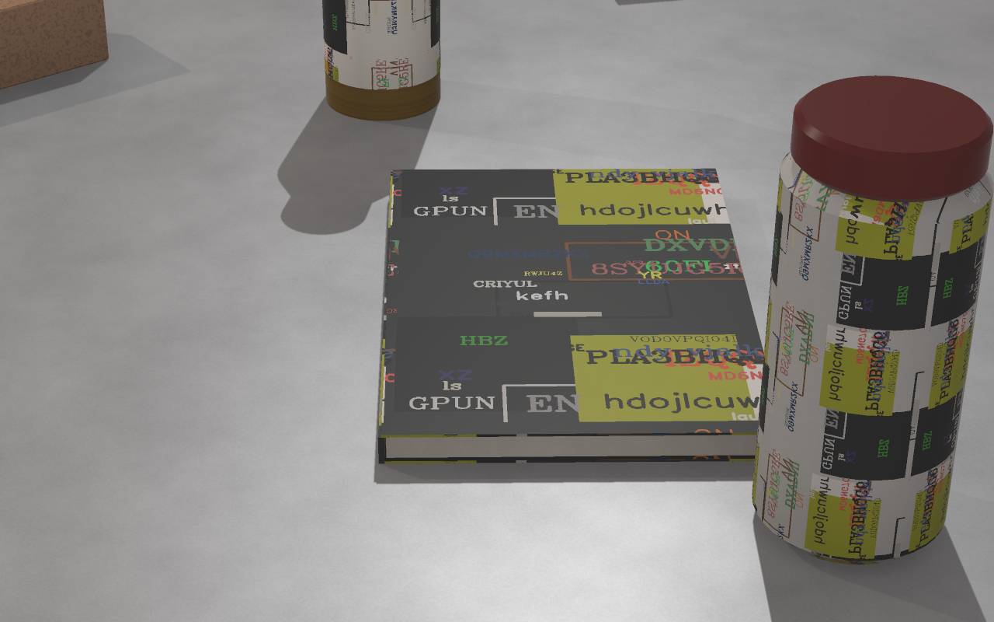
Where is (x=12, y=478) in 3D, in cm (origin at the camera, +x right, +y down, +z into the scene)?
(-15.7, 5.4, 65.7)

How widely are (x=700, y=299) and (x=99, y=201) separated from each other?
0.254m

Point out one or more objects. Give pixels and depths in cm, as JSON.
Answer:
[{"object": "book", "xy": [565, 319], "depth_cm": 72.4}]

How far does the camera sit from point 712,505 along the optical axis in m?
0.647

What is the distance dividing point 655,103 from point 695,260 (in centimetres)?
16.6

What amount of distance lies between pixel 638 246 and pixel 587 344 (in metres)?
0.075

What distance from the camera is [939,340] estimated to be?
1.896 ft

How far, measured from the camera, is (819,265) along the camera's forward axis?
57.1 cm

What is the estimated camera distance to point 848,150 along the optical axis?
0.553 meters

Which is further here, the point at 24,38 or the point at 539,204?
the point at 24,38

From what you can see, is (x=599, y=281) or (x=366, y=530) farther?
(x=599, y=281)

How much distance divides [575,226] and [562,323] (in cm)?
7.3

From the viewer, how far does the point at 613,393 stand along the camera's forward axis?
68.2cm

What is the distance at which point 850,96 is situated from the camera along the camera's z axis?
0.581 meters

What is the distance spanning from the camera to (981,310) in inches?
29.71

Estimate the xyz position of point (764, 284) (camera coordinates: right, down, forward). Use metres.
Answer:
(0.101, -0.010, 0.770)

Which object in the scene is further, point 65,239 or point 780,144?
point 780,144

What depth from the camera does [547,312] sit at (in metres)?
0.728
